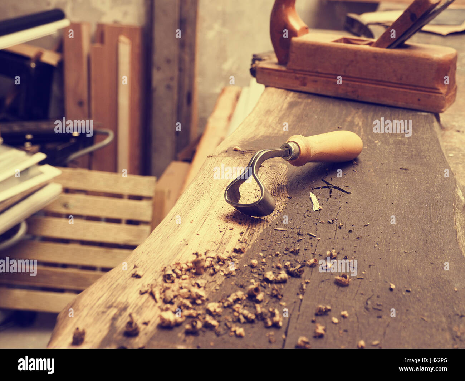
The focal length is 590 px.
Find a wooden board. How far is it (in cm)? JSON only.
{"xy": [110, 92], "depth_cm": 327.1}
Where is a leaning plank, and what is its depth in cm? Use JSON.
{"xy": [123, 102], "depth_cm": 326.7}
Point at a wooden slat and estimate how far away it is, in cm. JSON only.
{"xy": [77, 75], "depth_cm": 321.9}
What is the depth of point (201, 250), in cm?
166.7
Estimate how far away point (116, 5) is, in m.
3.264
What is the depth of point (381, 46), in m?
2.124
